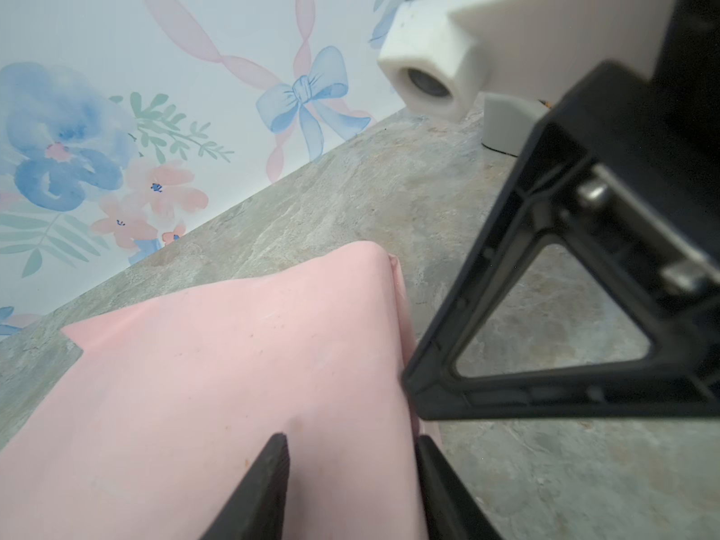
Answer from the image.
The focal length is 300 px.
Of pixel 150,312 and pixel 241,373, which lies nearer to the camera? pixel 241,373
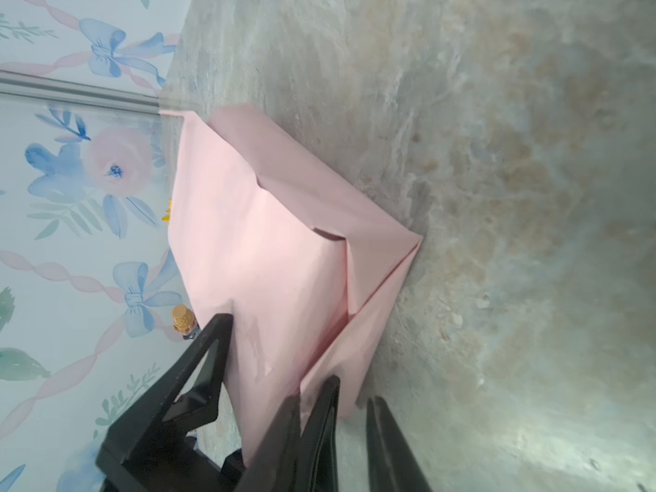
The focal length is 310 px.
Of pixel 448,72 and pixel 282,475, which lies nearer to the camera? pixel 282,475
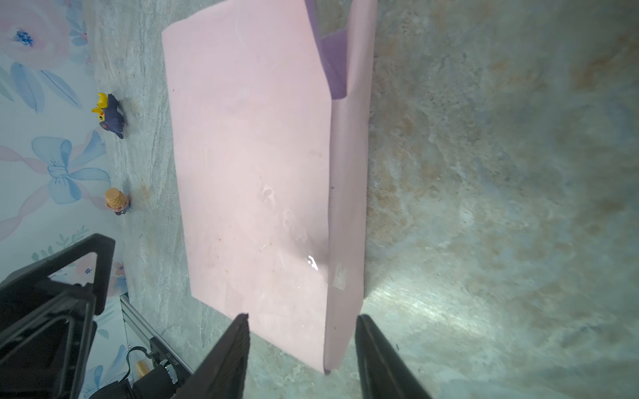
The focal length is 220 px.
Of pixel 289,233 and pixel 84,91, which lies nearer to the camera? pixel 289,233
